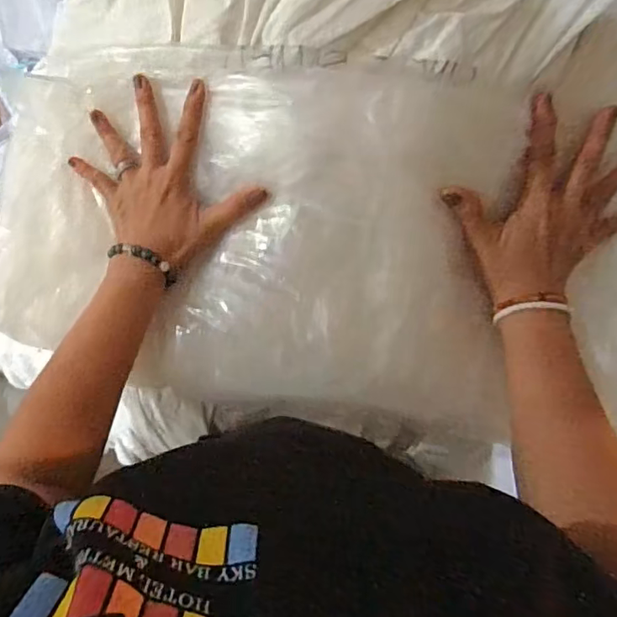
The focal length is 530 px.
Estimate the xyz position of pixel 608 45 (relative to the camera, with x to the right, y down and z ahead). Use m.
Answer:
(0.227, -0.210, 0.489)

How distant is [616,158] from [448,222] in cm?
16.5

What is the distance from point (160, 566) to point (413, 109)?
0.383 m

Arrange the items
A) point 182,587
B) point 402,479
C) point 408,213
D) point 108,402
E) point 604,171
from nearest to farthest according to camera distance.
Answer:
point 182,587, point 402,479, point 108,402, point 408,213, point 604,171

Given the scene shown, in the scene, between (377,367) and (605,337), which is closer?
(377,367)

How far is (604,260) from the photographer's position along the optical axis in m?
0.556

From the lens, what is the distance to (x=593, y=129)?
1.692 feet

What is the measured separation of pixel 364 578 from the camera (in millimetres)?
351

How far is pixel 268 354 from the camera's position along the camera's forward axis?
0.477 meters

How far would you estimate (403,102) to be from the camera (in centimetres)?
44.6

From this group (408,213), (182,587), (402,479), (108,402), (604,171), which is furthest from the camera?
(604,171)

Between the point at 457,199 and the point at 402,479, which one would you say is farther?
the point at 457,199

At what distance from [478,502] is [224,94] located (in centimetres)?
36.8

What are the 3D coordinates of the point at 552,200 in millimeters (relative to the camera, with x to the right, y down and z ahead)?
(194, -91, 505)

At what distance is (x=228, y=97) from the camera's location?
0.462 meters

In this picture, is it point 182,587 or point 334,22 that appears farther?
point 334,22

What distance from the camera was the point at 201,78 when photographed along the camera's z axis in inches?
18.33

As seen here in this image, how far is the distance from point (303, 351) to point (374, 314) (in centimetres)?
6.8

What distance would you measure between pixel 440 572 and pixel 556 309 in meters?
0.260

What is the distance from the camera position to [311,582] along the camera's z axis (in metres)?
0.352

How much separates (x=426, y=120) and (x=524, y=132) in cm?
8.9

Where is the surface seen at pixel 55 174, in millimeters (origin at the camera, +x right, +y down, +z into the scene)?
(-253, -134, 485)

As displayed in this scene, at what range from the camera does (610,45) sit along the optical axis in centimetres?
49.2
